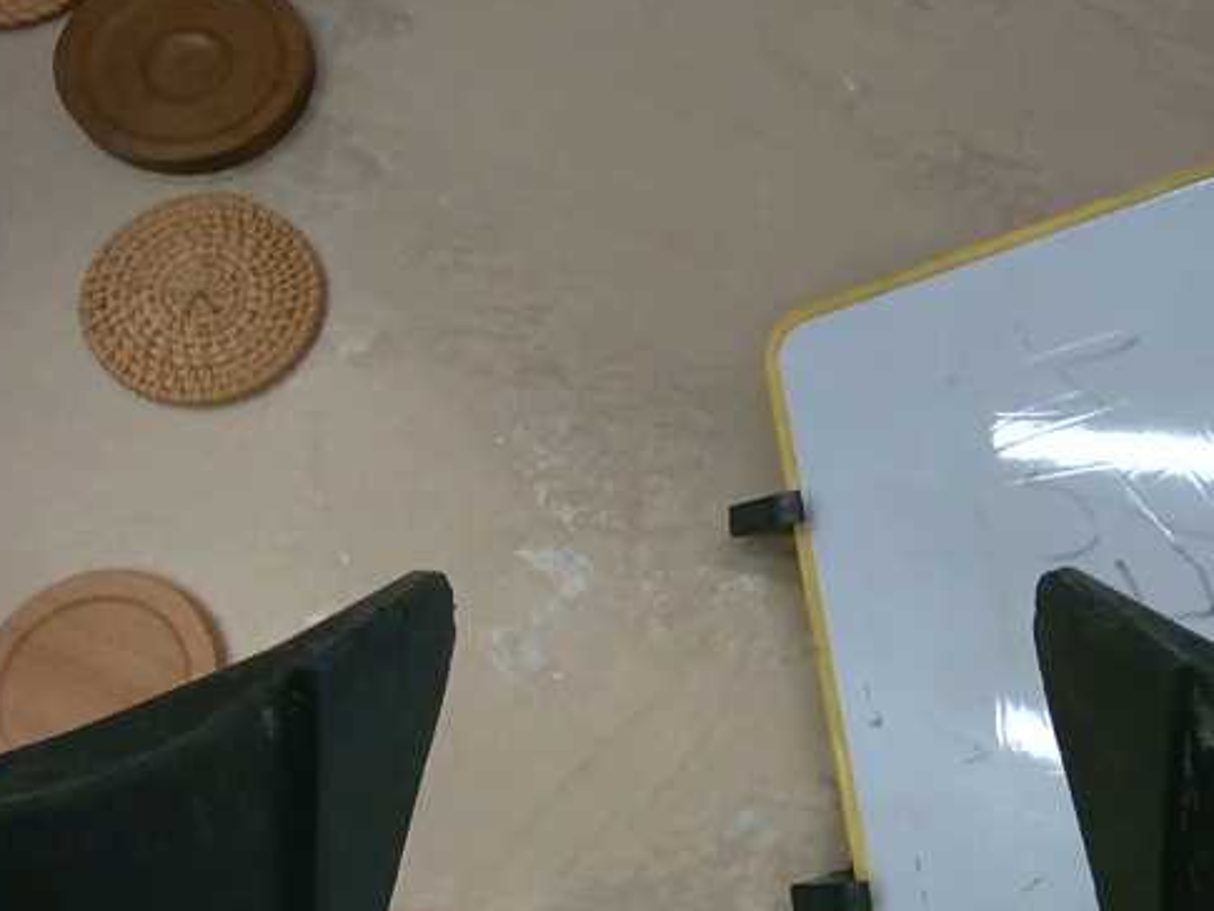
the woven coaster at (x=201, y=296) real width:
103 mm
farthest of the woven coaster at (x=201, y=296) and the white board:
The woven coaster
